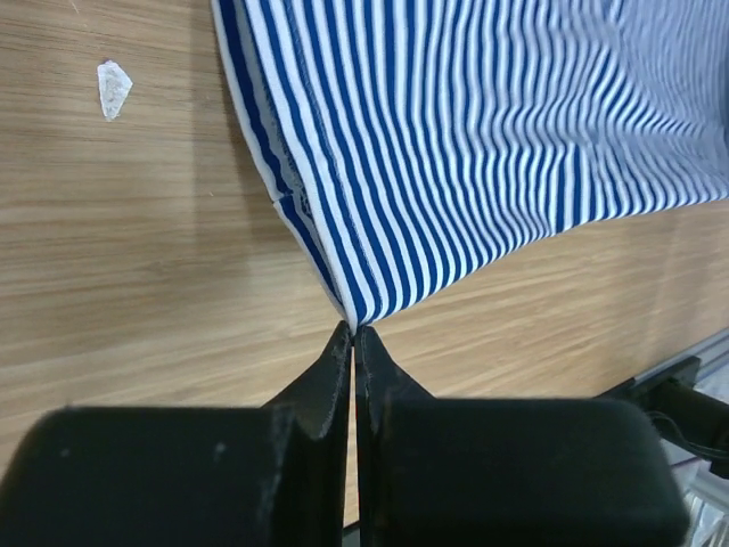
> How far is the small white scrap located at x=114, y=88 from the spot at pixel x=530, y=130? Write numbers in words.
twenty centimetres
> how far away is the small white scrap located at x=114, y=88 from the camera in this shot
Write numbers in words.
thirteen centimetres
> Measure the spot at pixel x=268, y=198 to the spot at pixel x=558, y=348, straight line. Write numbers in words.
twenty-six centimetres
> Need to know if the spot at pixel x=643, y=380 is further from the camera than the spot at pixel x=212, y=348. Reply YES or NO.
YES
> Does the spot at pixel x=530, y=130 appear deeper in the image than the spot at pixel x=558, y=348? Reply YES or NO.
NO
> What depth does the camera see the spot at pixel x=268, y=198 at? Write numbers in words.
seventeen centimetres
> Depth comparison between the spot at pixel x=570, y=349 and the spot at pixel x=84, y=117: which is farther?
the spot at pixel x=570, y=349
